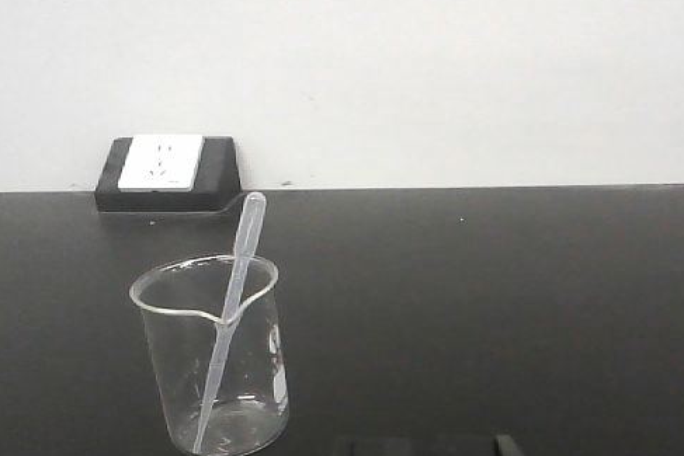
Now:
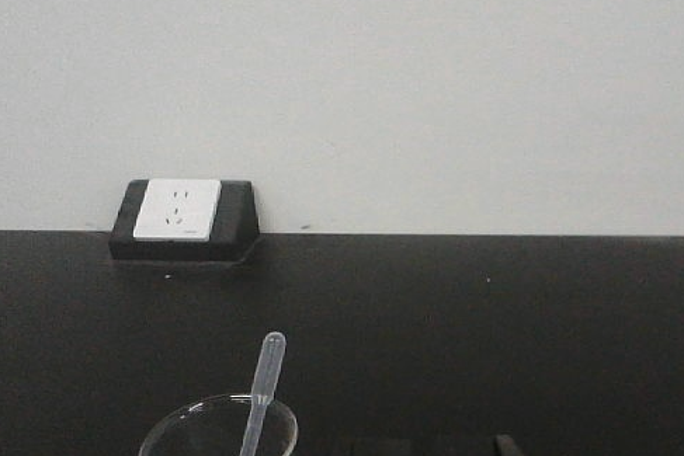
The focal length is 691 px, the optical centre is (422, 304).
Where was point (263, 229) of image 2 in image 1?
[244, 185]
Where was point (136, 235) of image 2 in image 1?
[121, 186]
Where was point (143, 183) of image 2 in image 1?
[128, 140]
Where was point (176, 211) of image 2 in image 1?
[160, 163]
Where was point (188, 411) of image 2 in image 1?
[179, 267]
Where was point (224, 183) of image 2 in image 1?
[206, 138]
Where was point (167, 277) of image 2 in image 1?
[152, 223]
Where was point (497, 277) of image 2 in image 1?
[473, 216]
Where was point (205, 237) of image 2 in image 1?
[188, 187]
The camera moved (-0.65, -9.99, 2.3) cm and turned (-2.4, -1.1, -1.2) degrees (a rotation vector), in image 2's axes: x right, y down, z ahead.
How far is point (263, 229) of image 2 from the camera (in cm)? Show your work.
Same point in image 1: (244, 185)
Lens distortion: small
With the camera's turn undone = (244, 185) rotated by (2.4, 1.1, 1.2) degrees = (260, 152)
Shift in y = 152 − 229 = -77 px
Pixels from centre = 152 − 304 = -152 px
Depth = (focal length × move down − pixels from centre × move ahead) / shift = (691 × (-9.99) − (-152) × 2.3) / (-77) = (-6903.09 − (-349.6)) / (-77) = -6553.49 / (-77) = 85.1 cm
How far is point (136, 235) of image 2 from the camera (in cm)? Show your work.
Same point in image 1: (121, 186)
Lens distortion: small
With the camera's turn undone = (121, 186) rotated by (2.4, 1.1, 1.2) degrees = (137, 151)
Shift in y = 151 − 235 = -84 px
Pixels from centre = 151 − 304 = -153 px
Depth = (focal length × move down − pixels from centre × move ahead) / shift = (691 × (-9.99) − (-153) × 2.3) / (-84) = (-6903.09 − (-351.9)) / (-84) = -6551.19 / (-84) = 78.0 cm
